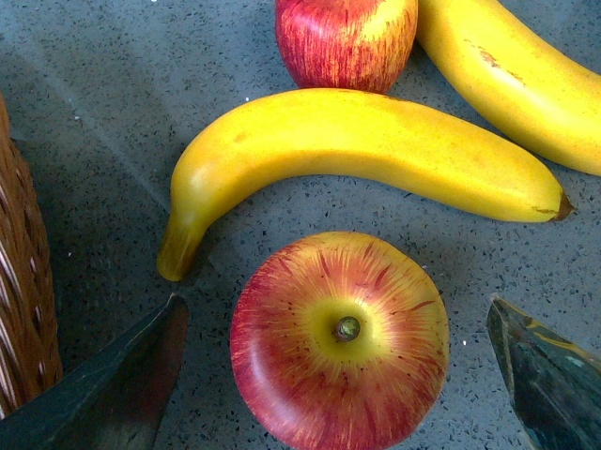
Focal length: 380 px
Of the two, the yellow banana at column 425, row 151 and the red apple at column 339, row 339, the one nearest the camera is the red apple.
